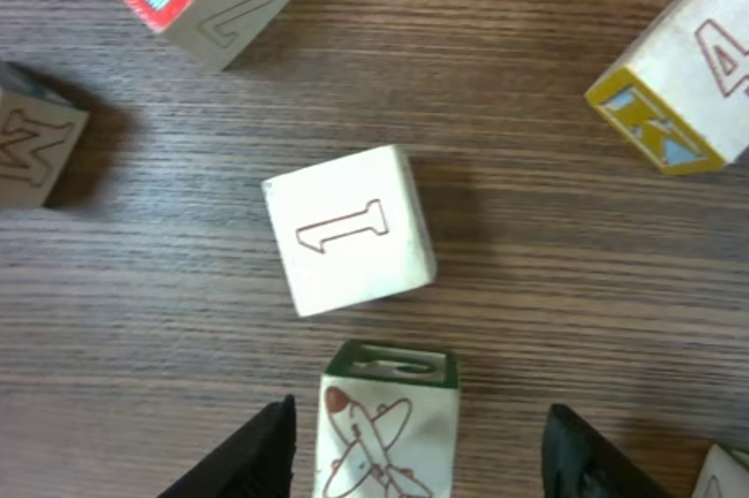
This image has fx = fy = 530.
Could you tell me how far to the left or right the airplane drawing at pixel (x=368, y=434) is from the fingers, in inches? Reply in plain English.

For the airplane drawing at pixel (x=368, y=434): 0.4 in left.

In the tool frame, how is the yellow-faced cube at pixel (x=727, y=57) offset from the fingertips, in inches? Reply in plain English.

The TCP reaches the yellow-faced cube at pixel (x=727, y=57) after a tool-frame translation of 2.4 in right, 2.4 in up and 1.5 in forward.

